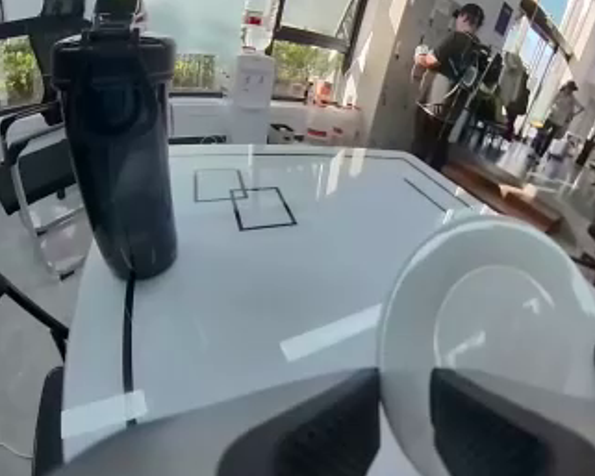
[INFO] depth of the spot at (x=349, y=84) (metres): 2.82
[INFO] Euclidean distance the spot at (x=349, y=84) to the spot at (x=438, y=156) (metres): 1.31
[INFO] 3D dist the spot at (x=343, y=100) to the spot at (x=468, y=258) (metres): 3.27
